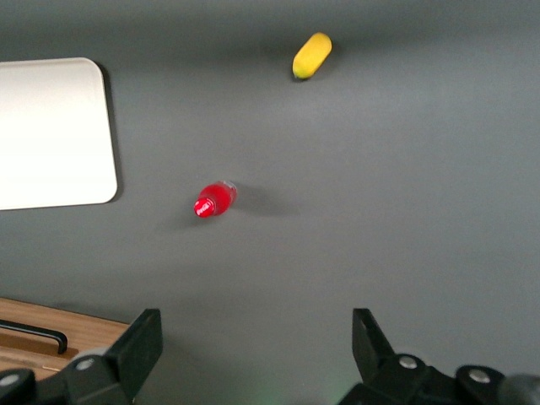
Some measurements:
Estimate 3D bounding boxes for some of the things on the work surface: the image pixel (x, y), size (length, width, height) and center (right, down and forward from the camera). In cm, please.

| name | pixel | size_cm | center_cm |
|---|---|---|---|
| red bottle | [214, 199] | [5.0, 4.0, 17.4] | [-8.6, -0.9, 55.2] |
| yellow toy fruit | [318, 47] | [8.6, 4.4, 4.3] | [7.4, -26.1, 58.4] |

